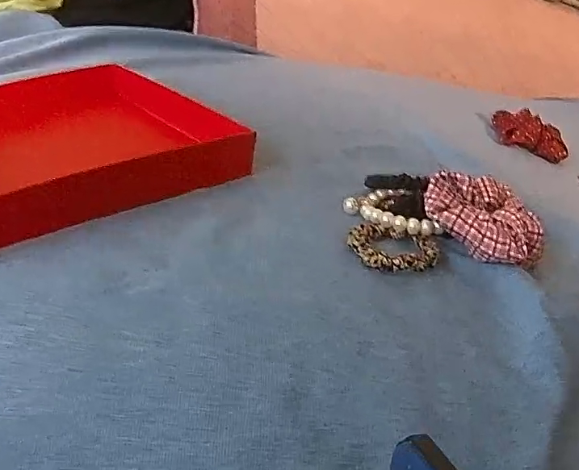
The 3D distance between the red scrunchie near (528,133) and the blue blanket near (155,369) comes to 48.4 cm.
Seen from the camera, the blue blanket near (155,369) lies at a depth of 20.9 cm.
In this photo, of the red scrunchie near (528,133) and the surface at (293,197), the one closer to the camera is the surface at (293,197).
